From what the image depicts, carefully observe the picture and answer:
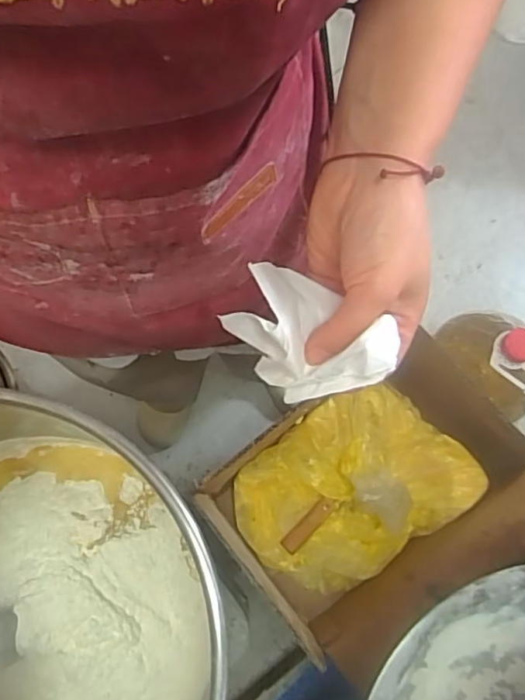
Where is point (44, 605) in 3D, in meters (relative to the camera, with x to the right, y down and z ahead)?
(-0.247, 0.289, 0.638)

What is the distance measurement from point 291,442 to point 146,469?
400mm

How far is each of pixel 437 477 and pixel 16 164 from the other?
672 mm

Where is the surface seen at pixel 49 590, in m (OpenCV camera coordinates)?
(-0.244, 0.275, 0.646)

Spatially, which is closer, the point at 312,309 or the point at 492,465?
the point at 312,309

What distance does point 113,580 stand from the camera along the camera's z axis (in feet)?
2.202

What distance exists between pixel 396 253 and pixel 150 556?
0.537 m

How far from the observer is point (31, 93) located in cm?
28.1

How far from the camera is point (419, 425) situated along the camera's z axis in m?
0.846

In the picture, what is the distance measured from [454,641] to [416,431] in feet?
1.078

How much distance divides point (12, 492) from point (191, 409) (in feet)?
1.569

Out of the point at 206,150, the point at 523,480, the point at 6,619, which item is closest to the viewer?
the point at 206,150

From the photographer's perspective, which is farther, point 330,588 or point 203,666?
point 330,588

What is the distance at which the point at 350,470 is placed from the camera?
33.23 inches

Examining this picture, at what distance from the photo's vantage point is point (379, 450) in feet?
2.750

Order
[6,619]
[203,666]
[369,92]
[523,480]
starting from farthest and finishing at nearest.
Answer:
1. [523,480]
2. [203,666]
3. [6,619]
4. [369,92]

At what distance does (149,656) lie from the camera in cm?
66.1

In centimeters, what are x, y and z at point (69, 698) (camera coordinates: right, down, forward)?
(-21.8, 39.3, 63.0)

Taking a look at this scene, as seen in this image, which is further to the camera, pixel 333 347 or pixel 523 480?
pixel 523 480

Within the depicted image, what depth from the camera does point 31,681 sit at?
25.31 inches

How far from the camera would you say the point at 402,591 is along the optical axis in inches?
28.11

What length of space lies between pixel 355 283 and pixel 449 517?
599mm

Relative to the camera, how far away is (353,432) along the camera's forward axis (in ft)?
2.831
